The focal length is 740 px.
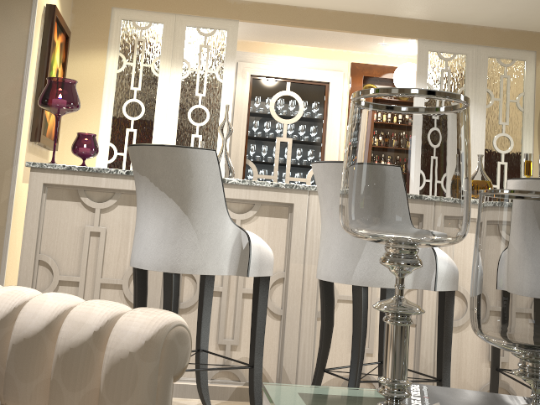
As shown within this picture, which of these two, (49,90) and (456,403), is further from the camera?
(49,90)

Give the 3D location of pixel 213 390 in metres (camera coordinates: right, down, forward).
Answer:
(-0.22, 0.73, 3.03)

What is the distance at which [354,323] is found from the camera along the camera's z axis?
2.54 m

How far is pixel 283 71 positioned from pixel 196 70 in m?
1.70

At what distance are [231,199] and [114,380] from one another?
1786 mm

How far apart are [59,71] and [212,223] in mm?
1999

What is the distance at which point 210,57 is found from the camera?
15.0ft

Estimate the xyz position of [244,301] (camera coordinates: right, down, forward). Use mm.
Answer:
(-105, 398, 3080)

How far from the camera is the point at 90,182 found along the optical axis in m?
2.96

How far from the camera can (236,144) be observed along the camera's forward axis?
608 centimetres

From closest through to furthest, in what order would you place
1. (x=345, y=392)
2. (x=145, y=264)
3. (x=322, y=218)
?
(x=145, y=264) → (x=322, y=218) → (x=345, y=392)

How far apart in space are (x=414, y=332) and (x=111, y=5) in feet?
8.82

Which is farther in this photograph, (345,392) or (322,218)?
(345,392)

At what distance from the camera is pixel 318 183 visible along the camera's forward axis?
264 centimetres

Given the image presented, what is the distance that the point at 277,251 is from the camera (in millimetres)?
3098

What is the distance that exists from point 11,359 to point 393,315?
73 cm

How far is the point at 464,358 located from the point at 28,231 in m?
1.85

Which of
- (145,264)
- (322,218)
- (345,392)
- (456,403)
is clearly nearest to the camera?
(456,403)

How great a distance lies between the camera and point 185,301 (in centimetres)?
305

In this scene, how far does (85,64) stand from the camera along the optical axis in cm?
445

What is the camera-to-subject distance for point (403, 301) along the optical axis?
4.81 feet

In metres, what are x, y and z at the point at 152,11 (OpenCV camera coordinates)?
(-0.74, -1.19, 4.52)
